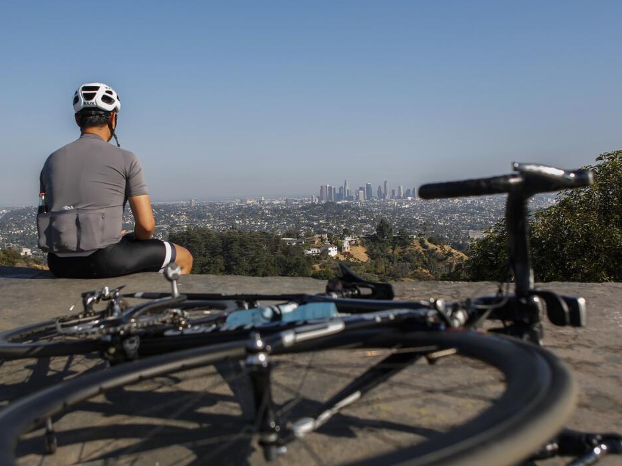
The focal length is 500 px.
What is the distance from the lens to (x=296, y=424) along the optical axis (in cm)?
144

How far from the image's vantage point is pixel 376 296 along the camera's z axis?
2.62m

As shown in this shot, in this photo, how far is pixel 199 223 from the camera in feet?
124

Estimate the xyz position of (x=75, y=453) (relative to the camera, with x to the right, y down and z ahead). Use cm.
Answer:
(-85, 79, 180)

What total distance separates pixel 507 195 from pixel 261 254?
21.7m

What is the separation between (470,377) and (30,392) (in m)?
2.15

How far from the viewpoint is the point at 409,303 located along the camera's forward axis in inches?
75.4

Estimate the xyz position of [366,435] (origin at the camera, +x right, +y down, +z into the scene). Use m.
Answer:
(0.20, 0.75, 1.90)

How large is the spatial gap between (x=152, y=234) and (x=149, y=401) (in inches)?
111

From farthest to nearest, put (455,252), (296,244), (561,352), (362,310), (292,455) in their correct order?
(455,252) → (296,244) → (561,352) → (362,310) → (292,455)

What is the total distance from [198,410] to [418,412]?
2.96 ft

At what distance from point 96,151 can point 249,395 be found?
3003 mm

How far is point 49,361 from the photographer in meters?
2.86

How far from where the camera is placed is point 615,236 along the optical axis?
32.3 feet

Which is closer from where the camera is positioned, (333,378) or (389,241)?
(333,378)

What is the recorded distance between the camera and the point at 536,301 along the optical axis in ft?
6.17

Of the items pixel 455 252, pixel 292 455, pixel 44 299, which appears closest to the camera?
pixel 292 455

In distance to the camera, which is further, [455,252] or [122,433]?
[455,252]

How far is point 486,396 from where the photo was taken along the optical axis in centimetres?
207

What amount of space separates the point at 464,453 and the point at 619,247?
10366mm

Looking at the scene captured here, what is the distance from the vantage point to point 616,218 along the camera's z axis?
1045 centimetres

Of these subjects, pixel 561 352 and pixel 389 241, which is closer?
pixel 561 352

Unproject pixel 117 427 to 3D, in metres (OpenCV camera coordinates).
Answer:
(-0.76, 0.76, 1.98)
